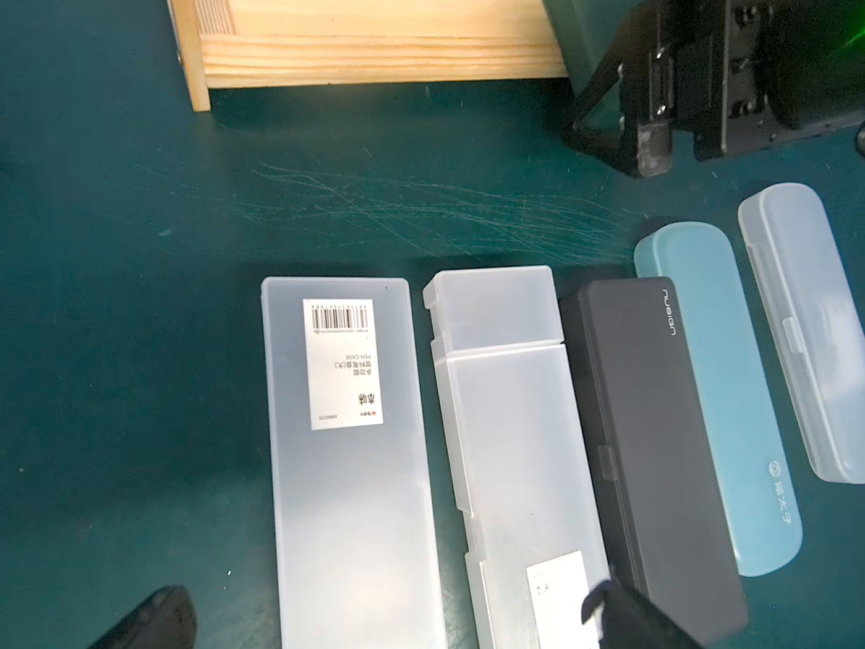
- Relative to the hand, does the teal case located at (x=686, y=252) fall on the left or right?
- right
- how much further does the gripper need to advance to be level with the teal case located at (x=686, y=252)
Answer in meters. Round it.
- 0.21 meters
